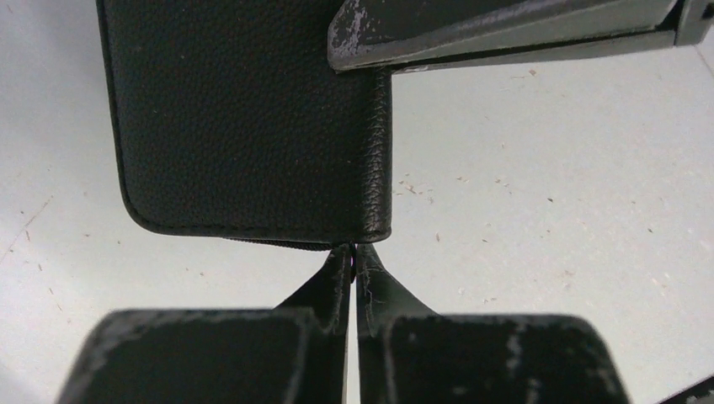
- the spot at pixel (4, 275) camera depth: 21 cm.
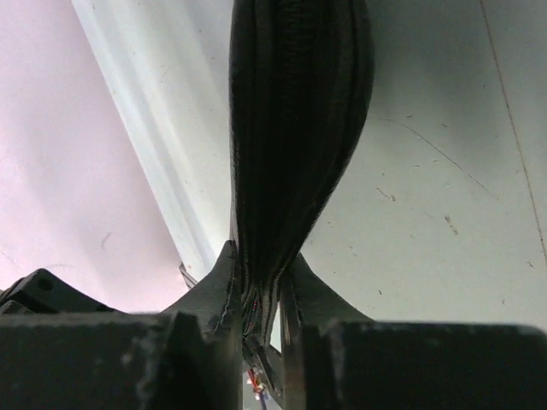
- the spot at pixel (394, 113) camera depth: 14 cm.
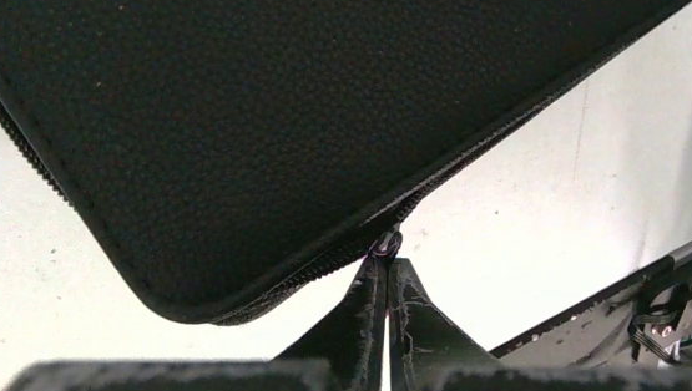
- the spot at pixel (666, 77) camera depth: 28 cm.
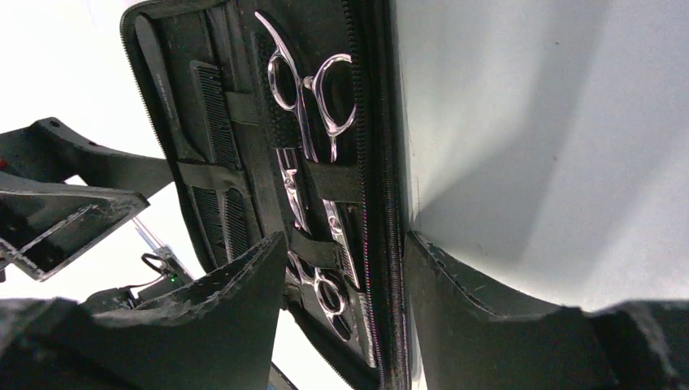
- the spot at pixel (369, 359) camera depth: 19 cm.
